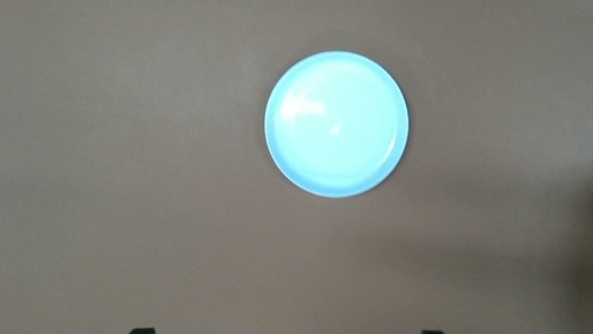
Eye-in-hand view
The width of the blue plate near (337, 124) is 7.4 inches.
The depth of the blue plate near (337, 124) is 23.3 inches.
